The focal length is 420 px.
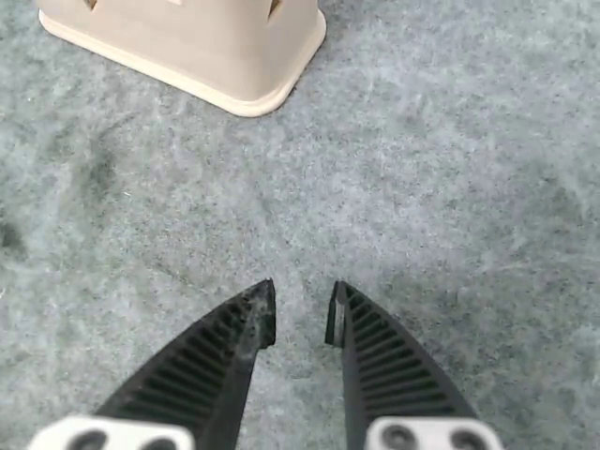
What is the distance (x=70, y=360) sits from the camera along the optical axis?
15.9 centimetres

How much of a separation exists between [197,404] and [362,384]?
3.4 centimetres

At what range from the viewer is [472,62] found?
7.92 inches

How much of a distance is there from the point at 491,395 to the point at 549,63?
153 mm

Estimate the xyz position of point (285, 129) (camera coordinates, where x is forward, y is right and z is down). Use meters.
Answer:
(0.192, -0.011, -0.044)

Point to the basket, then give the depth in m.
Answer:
(217,48), 0.164 m

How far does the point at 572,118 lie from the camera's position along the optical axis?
18.8 cm

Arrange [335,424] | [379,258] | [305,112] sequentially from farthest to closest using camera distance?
[305,112] > [379,258] > [335,424]

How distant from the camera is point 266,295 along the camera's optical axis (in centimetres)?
11.9

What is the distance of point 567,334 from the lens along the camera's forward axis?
155mm

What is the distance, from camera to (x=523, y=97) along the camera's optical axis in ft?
0.63

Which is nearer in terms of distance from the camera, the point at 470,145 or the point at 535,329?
the point at 535,329

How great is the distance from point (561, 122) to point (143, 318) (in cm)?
19.4

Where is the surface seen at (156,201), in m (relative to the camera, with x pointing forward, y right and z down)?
(0.181, -0.065, -0.010)

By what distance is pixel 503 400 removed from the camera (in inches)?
5.83

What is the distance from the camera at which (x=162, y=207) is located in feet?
0.59
